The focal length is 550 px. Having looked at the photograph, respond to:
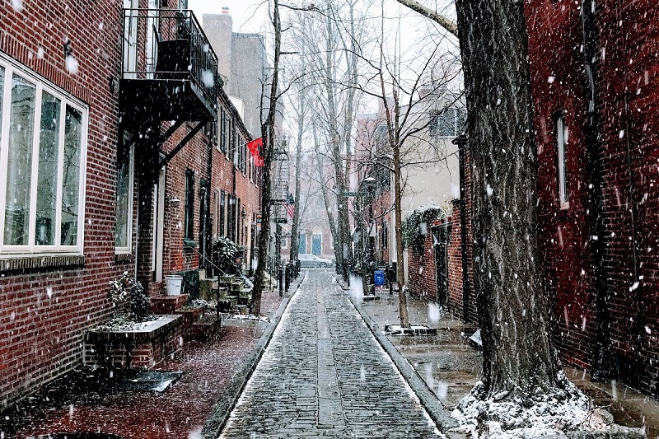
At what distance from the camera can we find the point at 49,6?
6.33 metres

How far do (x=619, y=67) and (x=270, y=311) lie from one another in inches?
411

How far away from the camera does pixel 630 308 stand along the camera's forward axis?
635 cm

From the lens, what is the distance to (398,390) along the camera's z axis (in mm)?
6719

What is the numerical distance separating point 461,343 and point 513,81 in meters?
6.01

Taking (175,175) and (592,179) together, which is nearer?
(592,179)

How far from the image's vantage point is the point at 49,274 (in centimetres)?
634

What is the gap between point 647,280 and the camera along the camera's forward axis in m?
6.00

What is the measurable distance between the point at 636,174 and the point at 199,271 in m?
10.9

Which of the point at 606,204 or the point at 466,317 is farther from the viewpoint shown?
the point at 466,317

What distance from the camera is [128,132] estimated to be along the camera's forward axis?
30.4 feet

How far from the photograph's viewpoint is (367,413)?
5766mm

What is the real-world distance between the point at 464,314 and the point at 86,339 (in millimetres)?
7994

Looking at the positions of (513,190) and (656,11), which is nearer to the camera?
(513,190)

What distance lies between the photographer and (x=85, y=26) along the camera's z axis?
24.1ft

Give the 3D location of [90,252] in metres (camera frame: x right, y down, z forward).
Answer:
(-3.30, 0.45, 7.55)

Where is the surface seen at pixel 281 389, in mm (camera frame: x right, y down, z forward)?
(-593, 2087, 6734)

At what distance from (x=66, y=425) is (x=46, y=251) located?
87.5 inches

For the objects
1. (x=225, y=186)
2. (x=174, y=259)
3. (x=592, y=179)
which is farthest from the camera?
(x=225, y=186)

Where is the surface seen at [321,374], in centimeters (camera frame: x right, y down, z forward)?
(-11, 214, 755)

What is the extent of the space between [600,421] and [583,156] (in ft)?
13.3

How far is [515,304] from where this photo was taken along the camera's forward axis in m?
4.57

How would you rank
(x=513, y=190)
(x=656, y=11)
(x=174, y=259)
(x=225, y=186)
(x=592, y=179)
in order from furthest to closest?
1. (x=225, y=186)
2. (x=174, y=259)
3. (x=592, y=179)
4. (x=656, y=11)
5. (x=513, y=190)
